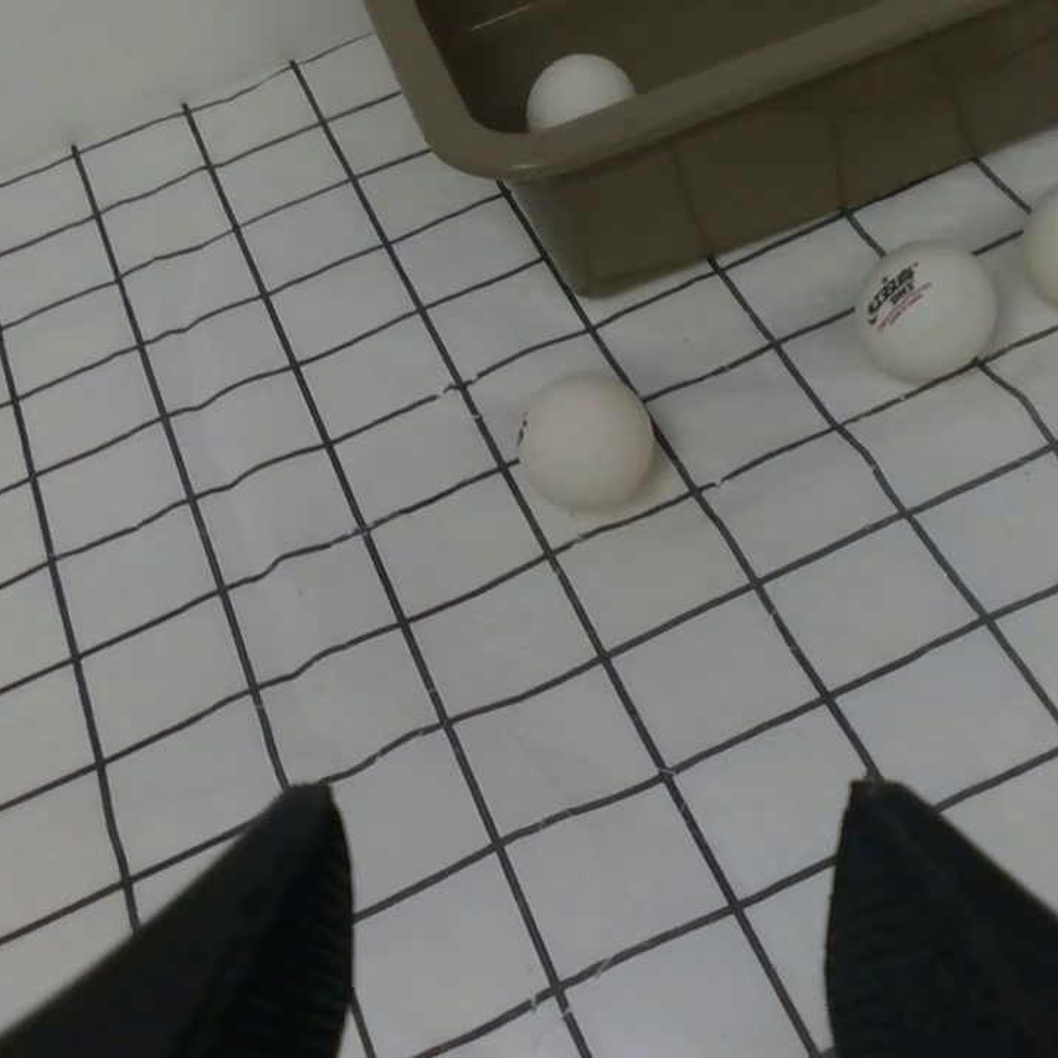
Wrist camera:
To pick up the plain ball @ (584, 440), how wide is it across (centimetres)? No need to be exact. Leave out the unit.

4

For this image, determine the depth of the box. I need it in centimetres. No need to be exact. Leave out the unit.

41

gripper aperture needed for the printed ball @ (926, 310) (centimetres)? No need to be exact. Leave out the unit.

4

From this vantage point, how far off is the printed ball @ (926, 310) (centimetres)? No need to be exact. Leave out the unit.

38

